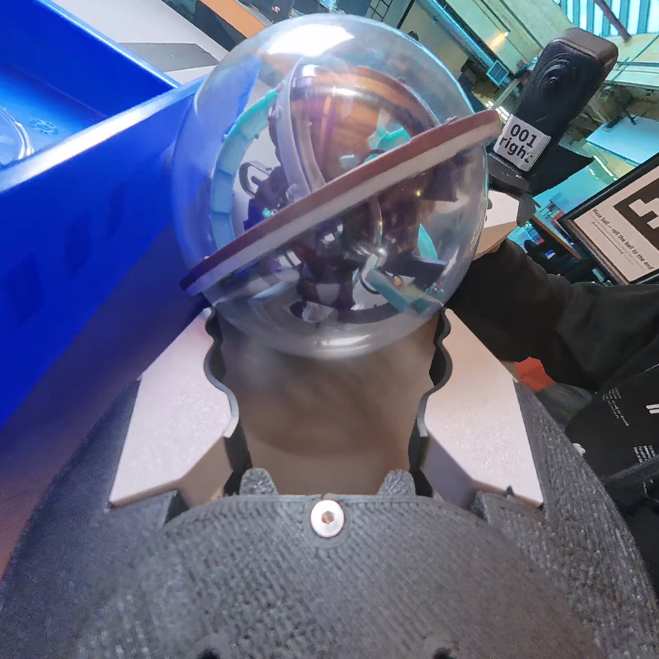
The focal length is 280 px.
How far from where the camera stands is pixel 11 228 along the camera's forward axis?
5.7 cm

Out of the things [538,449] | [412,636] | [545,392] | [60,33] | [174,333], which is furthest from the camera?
[545,392]

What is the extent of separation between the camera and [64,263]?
86 mm

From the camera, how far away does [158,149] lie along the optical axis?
0.112m

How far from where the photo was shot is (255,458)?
0.143 metres

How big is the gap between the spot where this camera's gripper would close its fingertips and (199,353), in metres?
0.076

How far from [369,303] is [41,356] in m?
0.125

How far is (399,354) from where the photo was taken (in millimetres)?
259

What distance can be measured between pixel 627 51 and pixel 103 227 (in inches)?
311.12

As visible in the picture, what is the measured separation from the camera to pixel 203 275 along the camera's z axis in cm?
8.9

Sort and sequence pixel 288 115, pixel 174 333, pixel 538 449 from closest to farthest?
pixel 538 449, pixel 288 115, pixel 174 333

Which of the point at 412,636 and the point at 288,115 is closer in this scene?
the point at 412,636

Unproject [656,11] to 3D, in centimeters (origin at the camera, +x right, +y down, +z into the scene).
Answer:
(463.8, -451.7, 392.3)

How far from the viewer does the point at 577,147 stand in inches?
191.04

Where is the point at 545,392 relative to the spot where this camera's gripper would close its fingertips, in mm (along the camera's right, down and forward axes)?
(832, 258, 912)

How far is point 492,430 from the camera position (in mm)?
71

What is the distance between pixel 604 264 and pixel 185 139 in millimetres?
891

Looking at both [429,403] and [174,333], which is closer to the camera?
[429,403]

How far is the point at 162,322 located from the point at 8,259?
101 mm

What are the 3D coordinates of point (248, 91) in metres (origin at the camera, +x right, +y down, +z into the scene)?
(-0.026, -0.077, 0.090)

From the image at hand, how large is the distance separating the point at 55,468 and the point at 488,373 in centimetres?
16.0

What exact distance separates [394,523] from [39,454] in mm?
133

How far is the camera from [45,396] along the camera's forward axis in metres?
0.114

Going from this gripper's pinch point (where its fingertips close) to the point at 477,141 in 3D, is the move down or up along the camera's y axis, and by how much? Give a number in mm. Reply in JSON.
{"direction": "up", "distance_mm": 39}

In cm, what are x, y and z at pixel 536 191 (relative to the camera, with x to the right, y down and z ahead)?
(70.0, -46.7, 93.6)

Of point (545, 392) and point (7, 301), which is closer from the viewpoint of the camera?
point (7, 301)

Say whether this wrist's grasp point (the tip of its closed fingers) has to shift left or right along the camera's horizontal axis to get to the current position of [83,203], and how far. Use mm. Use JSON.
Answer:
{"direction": "left", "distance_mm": 70}
